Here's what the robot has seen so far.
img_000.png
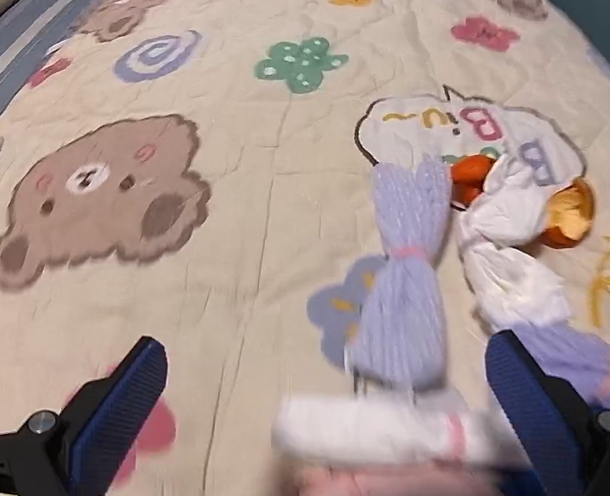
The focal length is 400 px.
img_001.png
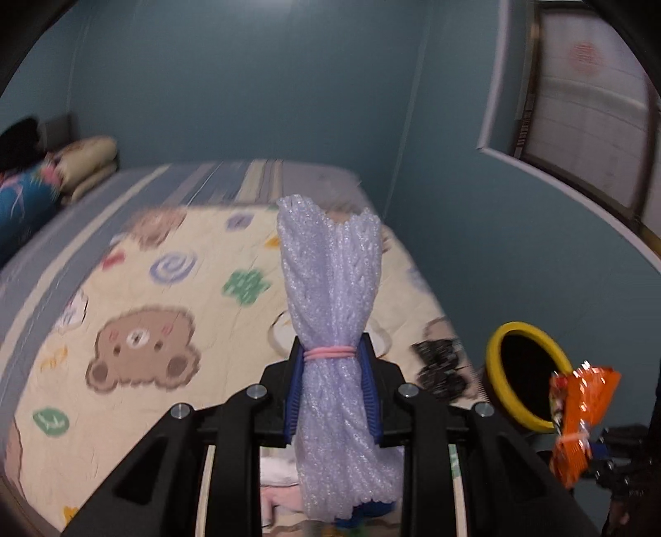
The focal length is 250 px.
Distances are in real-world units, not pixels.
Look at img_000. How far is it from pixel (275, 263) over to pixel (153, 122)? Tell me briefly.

approx 8 inches

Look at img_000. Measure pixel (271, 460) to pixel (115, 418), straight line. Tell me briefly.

Roughly 5 inches.

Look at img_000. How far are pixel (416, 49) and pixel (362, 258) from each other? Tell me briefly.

It comes to 10 inches.

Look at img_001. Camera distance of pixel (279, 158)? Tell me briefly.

Roughly 60 inches from the viewpoint.

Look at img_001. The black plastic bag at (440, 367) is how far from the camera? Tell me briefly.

Estimated at 14 inches.

